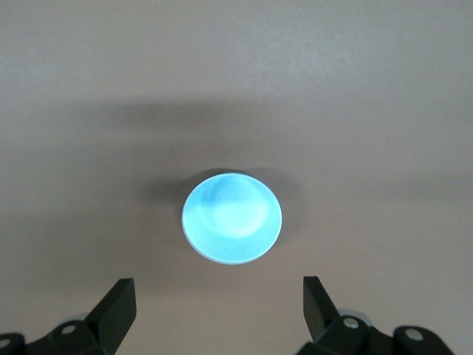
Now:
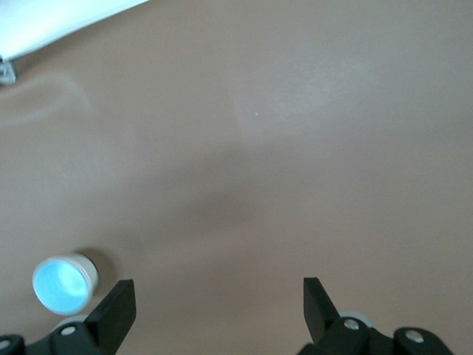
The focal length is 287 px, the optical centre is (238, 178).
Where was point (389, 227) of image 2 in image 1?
[307, 234]
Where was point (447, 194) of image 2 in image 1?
[397, 210]
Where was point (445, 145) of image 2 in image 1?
[420, 141]
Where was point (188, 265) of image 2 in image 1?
[7, 216]
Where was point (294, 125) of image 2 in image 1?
[209, 39]
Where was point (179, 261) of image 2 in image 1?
out of view
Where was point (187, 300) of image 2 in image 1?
[2, 264]
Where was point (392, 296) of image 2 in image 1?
[284, 319]
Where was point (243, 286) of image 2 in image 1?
[88, 263]
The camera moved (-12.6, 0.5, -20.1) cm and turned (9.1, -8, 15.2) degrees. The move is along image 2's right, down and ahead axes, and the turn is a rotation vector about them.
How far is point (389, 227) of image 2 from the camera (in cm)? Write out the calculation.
Same point in image 1: (307, 234)
Lens distortion: small
Without the rotation = (307, 234) rotated by (-9.1, 8, -15.2) degrees = (375, 259)
Parallax in y = 259 − 227 = 32 px
Pixels from centre = 259 − 178 = 81 px
Depth = (focal length × move down − pixels from centre × move ahead) ÷ parallax = (287 × 0.5 − 81 × (-20.1)) ÷ 32 = (143.5 − (-1628.1)) ÷ 32 = 1771.6 ÷ 32 = 55.4 cm
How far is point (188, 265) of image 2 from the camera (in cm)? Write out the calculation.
Same point in image 1: (7, 216)
Lens distortion: small
Without the rotation = (7, 216) rotated by (-9.1, 8, -15.2) degrees = (80, 310)
Parallax in x = 80 − 188 = -108 px
Pixels from centre = 80 − 238 = -158 px
Depth = (focal length × move right − pixels from centre × move ahead) ÷ parallax = (287 × (-12.6) − (-158) × (-20.1)) ÷ (-108) = (-3616.2 − 3175.8) ÷ (-108) = -6792 ÷ (-108) = 62.9 cm
